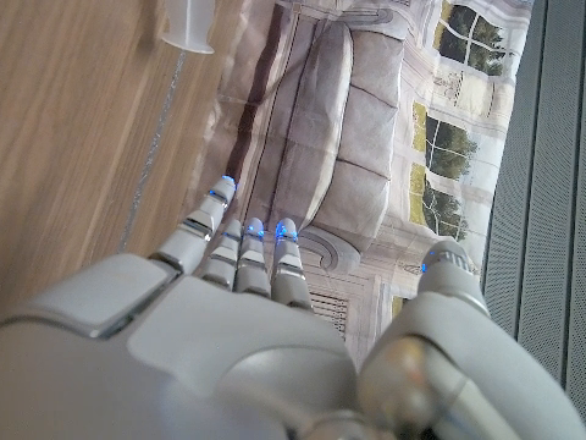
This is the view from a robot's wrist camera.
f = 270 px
the point at (286,124) camera range (millimetres)	636
3D dist the point at (524,209) to the point at (283,21) (millimetres)	1481
range the point at (286,124) to the point at (78,236) (millimetres)	488
greater camera distance (the point at (524,209), the point at (116,241))	point at (524,209)
distance camera to the point at (137,51) (millimetres)	258
